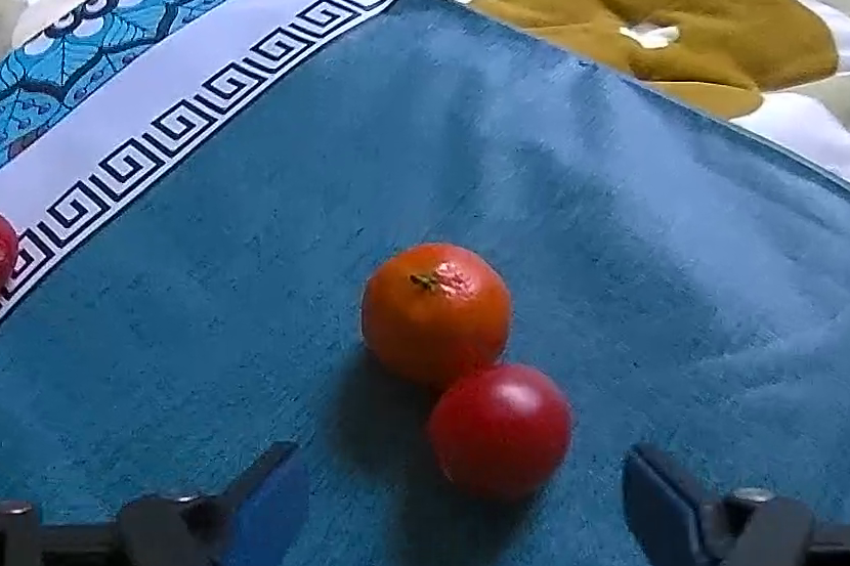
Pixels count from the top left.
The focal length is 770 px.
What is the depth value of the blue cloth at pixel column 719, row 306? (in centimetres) Its depth is about 20.4 cm.
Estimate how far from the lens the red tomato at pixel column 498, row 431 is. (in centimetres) 16.3 cm.
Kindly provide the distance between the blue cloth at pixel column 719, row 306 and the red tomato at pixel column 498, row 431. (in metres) ~0.080 m
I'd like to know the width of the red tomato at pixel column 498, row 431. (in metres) Looks like 0.031 m.
